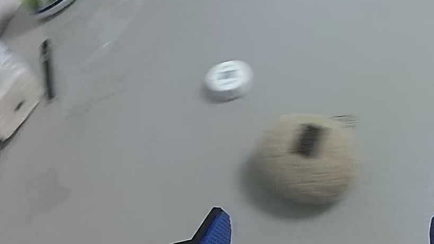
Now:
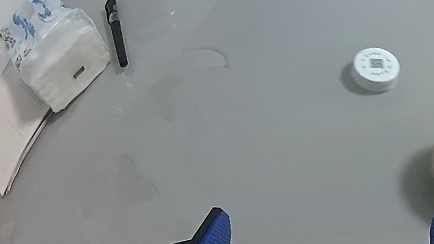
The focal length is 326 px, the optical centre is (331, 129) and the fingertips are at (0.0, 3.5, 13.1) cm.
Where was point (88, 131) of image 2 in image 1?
[28, 153]
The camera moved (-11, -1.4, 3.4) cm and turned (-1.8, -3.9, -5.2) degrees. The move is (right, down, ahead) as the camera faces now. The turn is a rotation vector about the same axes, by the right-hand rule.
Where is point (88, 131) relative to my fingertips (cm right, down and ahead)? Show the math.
Same point in image 1: (28, 153)
Lens distortion: too large to triangulate
Depth ≈ 24.3 cm
Right of the camera ≈ -22.7 cm
Down from the camera ≈ 0.3 cm
From the fingertips = (right, down, depth) - fingertips = (-22.7, 0.3, 24.3) - (0.0, 3.5, 13.1) = (-22.7, -3.2, 11.2) cm
If I closed now, would that point be between the fingertips? no
